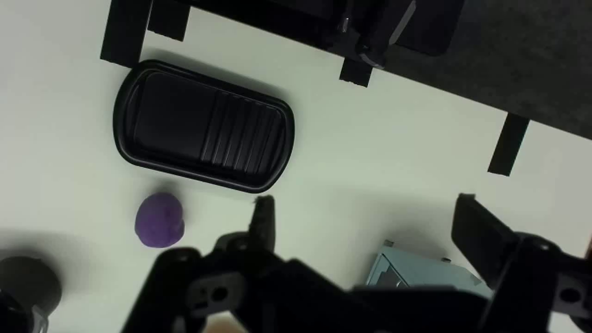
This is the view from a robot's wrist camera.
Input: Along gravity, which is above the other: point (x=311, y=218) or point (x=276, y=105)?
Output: Point (x=276, y=105).
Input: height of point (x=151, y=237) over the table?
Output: 7.2 centimetres.
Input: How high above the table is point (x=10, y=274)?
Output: 5.4 centimetres.
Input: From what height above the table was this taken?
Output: 53.6 centimetres.
